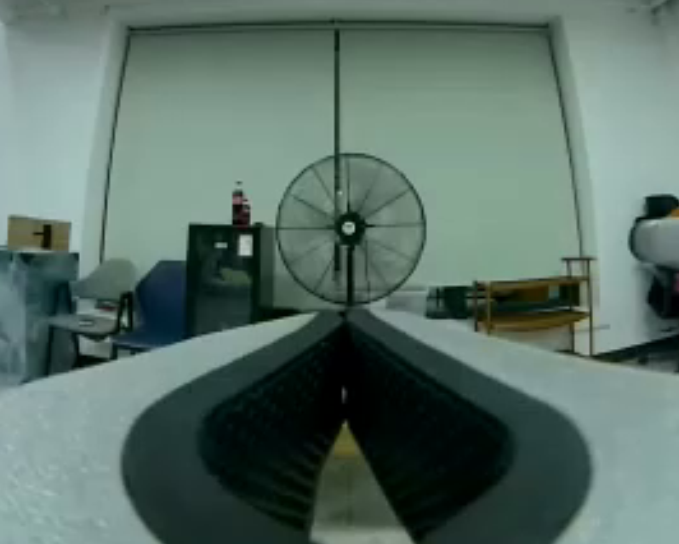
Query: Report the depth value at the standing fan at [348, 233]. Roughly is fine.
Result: Looks like 204 centimetres.
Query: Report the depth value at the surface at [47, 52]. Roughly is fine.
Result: Looks like 231 centimetres.
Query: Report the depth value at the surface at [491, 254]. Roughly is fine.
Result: Looks like 267 centimetres.
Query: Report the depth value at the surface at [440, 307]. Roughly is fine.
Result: Looks like 276 centimetres.
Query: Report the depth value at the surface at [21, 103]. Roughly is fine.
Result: Looks like 236 centimetres.
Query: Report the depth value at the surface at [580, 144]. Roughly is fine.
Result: Looks like 246 centimetres.
